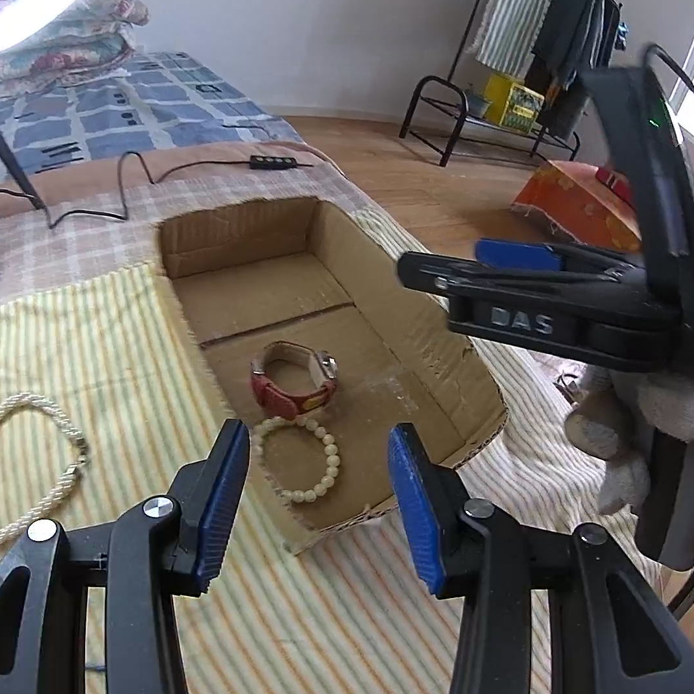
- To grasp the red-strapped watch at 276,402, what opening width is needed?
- 5.5cm
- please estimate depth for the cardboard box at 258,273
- 35.6cm
